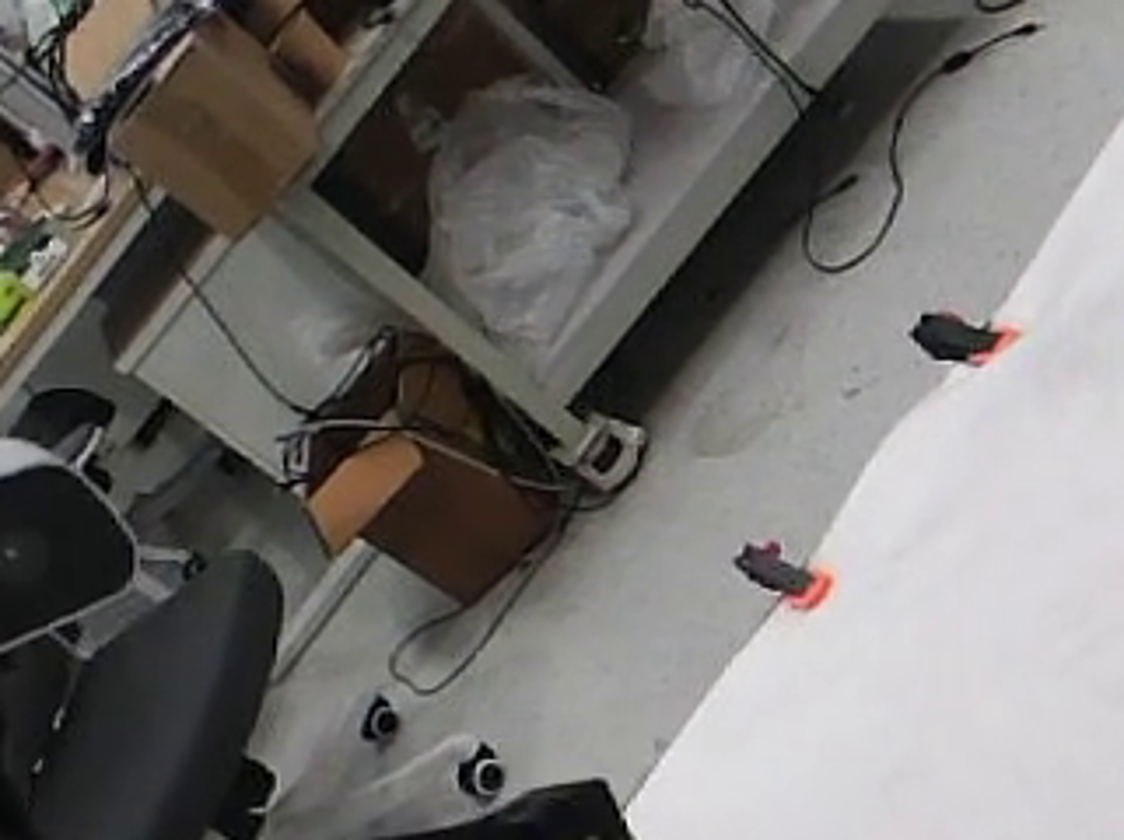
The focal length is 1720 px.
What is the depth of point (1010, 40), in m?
2.492
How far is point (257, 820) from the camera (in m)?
2.492
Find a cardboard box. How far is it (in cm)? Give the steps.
Pixel: (215, 134)
Edges: (159, 77), (291, 180)
Apparent size = sqrt((291 - 159)**2 + (180 - 77)**2) = 167 px
True size ~ 21.6 cm
Depth = focal length * true size / apparent size = 1720 * 21.6 / 167 = 222.5 cm
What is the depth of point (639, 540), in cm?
246.5
